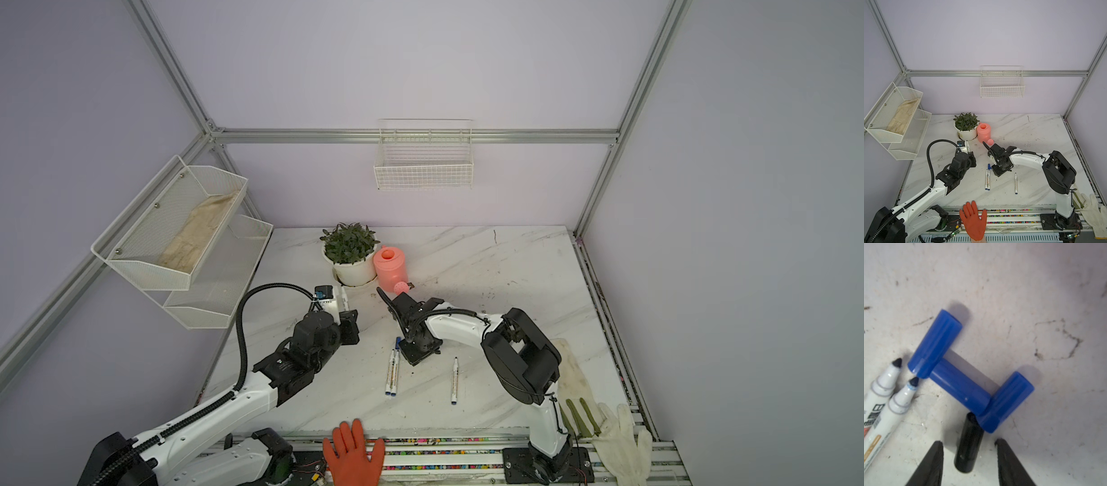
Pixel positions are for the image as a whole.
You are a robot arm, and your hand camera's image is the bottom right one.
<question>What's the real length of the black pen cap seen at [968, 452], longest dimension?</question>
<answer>approx. 3.5 centimeters</answer>
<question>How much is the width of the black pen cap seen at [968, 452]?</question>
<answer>approx. 1.3 centimeters</answer>
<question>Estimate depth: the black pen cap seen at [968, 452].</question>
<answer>approx. 8.7 centimeters</answer>
